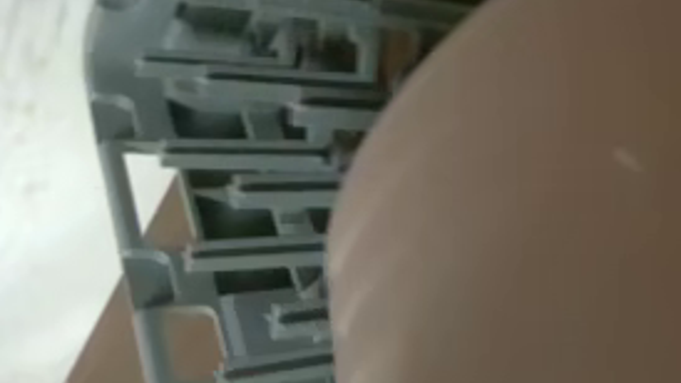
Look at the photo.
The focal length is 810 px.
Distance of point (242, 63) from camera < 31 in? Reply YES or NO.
YES.
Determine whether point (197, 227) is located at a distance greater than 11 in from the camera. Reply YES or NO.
YES.
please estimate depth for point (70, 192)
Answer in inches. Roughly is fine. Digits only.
23
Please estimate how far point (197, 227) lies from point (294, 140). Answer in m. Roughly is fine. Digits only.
0.07
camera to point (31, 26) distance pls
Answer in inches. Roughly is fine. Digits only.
17
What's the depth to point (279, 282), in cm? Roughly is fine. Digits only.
41
